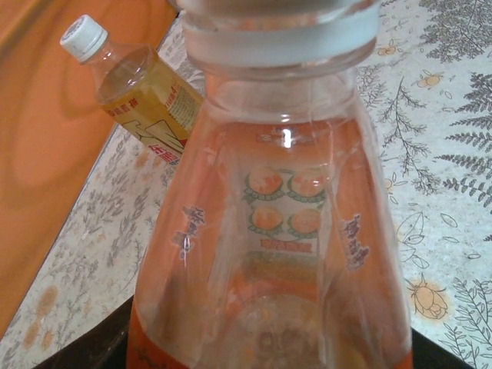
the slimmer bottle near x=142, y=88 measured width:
6.2 cm
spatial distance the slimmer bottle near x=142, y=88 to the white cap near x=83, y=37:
5.0 cm
